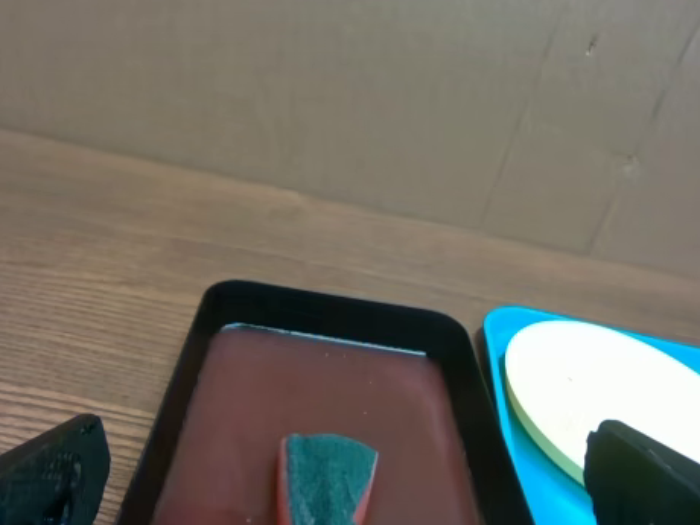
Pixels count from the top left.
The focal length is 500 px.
Work out how far the cardboard wall at x=347, y=98 is from the camera's viewpoint. Measure in centimeters. Round it. Write numbers in words.
=> Fifty-four centimetres.
Work out how far the point at x=294, y=149 is from the camera's viewpoint. Measure in centimeters. Round it. Write numbers in words.
=> Fifty-seven centimetres.
Work out how far the point at x=358, y=498 is from the camera's viewpoint. Measure in centimeters. Round it. Write numbers in words.
=> Twenty-four centimetres.
Work out how far the point at x=490, y=518 is from the camera's viewpoint. Measure in centimeters. Round it. Write numbers in words.
=> Twenty-seven centimetres.
Work out how far the point at x=314, y=73 is from the camera's viewpoint. Measure in centimeters. Round it. Write numbers in words.
=> Fifty-three centimetres.
Work out how far the point at x=110, y=207 is from the camera's viewpoint. Measure in centimeters. Round it. Write numbers in words.
=> Forty-eight centimetres.
How far is it from the point at x=110, y=207 over to the cardboard wall at x=347, y=98, in centimeters? Round it. Write numbers in words.
=> Twenty-seven centimetres.
